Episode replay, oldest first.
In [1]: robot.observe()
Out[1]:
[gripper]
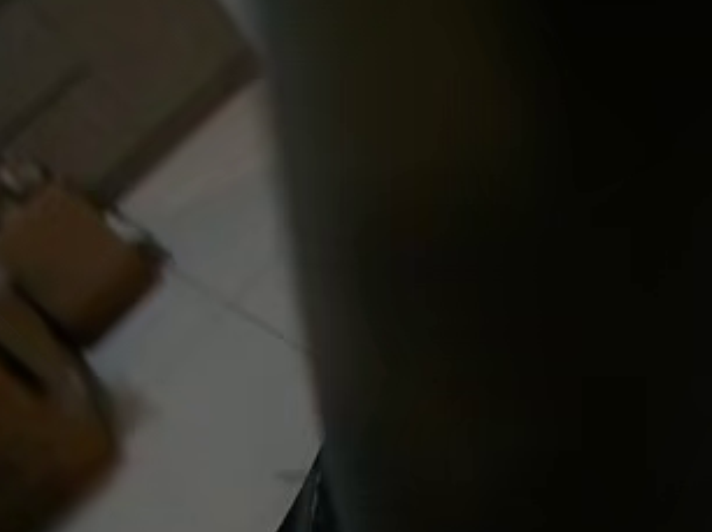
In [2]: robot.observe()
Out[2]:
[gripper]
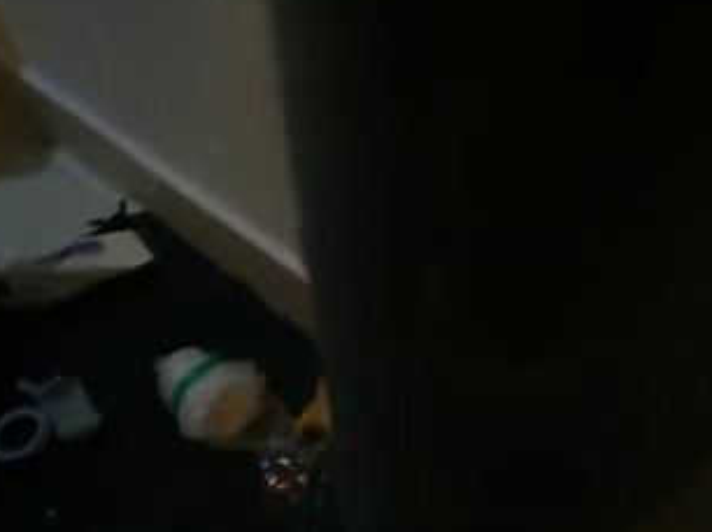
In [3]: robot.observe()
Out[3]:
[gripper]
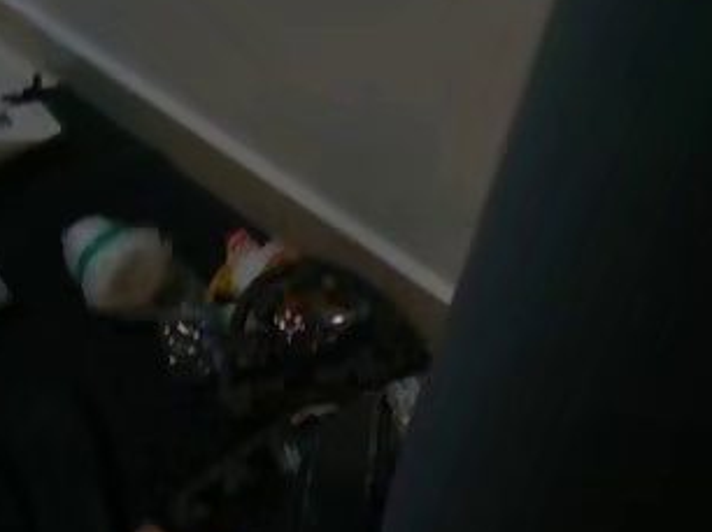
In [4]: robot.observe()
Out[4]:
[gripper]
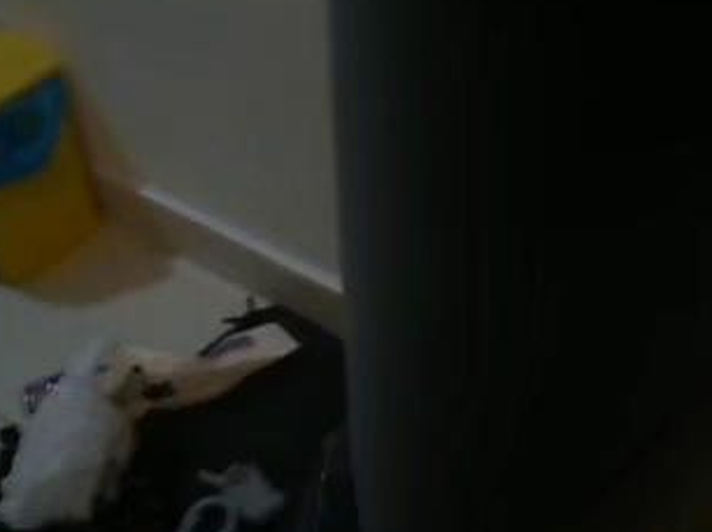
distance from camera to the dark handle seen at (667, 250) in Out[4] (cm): 5
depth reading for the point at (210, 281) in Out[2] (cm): 94
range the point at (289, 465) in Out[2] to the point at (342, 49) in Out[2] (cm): 74
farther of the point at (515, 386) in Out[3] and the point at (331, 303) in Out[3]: point at (331, 303) in Out[3]
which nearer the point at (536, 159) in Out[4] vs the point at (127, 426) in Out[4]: point at (536, 159) in Out[4]
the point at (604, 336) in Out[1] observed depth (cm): 5
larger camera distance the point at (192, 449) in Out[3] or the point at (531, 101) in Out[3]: point at (192, 449) in Out[3]
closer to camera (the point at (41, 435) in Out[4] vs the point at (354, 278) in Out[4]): point at (354, 278) in Out[4]
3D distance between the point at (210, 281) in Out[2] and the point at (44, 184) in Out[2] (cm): 25
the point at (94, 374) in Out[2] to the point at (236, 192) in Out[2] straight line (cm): 21
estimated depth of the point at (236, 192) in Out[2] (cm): 88
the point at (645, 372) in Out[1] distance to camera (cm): 5
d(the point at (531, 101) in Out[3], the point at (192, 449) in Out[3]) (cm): 69
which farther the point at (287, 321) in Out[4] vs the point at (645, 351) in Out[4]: point at (287, 321) in Out[4]
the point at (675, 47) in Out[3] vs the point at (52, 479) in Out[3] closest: point at (675, 47) in Out[3]
